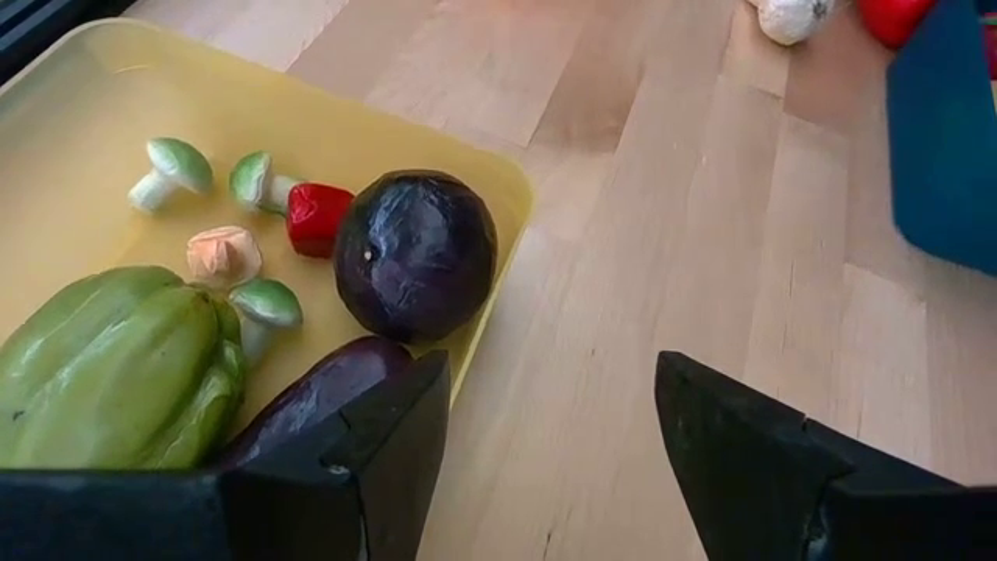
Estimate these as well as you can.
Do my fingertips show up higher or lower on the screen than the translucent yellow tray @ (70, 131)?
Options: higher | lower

lower

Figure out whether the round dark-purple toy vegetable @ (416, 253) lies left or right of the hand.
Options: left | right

left

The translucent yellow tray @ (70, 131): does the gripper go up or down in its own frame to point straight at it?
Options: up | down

up

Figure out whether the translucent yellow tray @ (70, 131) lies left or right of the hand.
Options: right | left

left

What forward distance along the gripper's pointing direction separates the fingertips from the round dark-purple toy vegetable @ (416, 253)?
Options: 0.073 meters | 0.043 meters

0.073 meters

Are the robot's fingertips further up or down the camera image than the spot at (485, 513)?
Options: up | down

up

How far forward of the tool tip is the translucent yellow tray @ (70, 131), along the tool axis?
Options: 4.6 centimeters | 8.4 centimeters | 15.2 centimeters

15.2 centimeters

